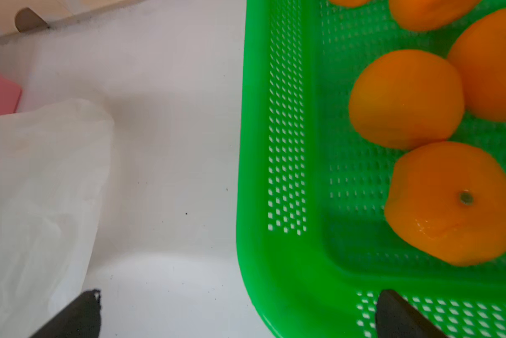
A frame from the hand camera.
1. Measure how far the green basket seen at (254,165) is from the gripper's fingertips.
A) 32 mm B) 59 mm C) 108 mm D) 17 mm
C)
